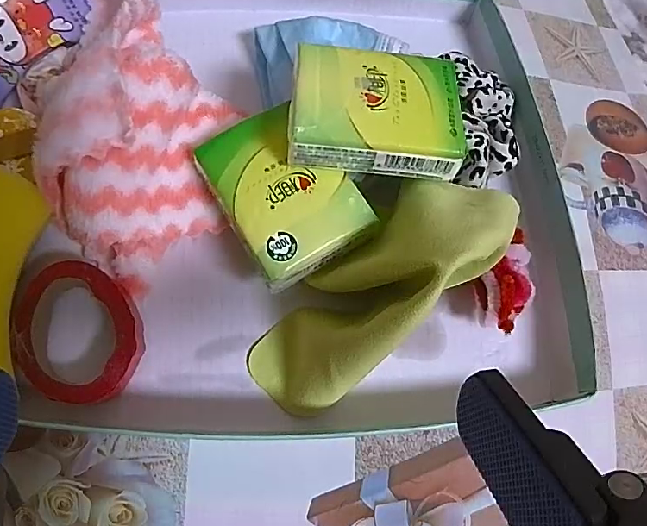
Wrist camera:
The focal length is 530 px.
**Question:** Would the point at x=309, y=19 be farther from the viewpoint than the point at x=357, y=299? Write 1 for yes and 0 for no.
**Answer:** 1

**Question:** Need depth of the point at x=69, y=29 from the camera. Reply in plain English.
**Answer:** It's 0.223 metres away.

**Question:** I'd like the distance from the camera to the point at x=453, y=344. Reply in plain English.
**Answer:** It's about 0.227 metres away.

